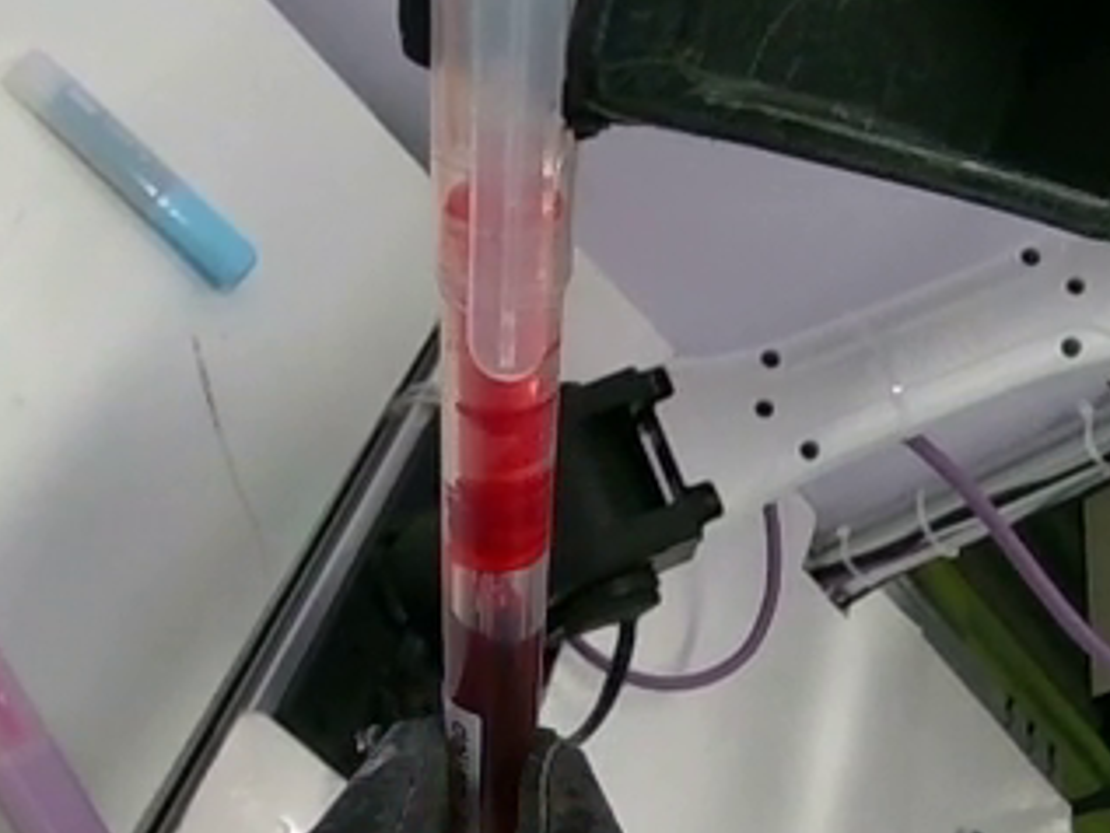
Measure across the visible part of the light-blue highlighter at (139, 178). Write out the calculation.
True size ≈ 12.0 cm
Opposite edges: (16, 63), (244, 275)
Size in pixels = √((244 - 16)² + (275 - 63)²) = 311 px
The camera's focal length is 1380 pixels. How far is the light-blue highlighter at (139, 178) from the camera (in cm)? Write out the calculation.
Depth = focal length · true size / size in pixels = 1380 · 12.0 / 311 = 53.2 cm
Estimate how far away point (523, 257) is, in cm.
10.3
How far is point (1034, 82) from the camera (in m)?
0.141
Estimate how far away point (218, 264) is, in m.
0.573
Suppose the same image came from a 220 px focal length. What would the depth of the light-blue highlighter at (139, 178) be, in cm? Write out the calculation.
Depth = focal length · true size / size in pixels = 220 · 12.0 / 311 = 8.5 cm
